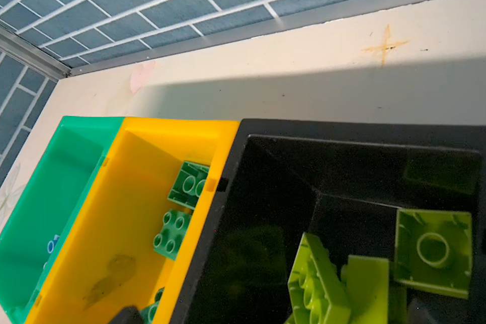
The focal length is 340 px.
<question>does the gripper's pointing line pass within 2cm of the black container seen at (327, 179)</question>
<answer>no</answer>
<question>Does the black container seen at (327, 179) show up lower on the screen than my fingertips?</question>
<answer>No.</answer>
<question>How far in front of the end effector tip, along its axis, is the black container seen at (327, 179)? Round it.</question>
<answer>Still 10cm.</answer>
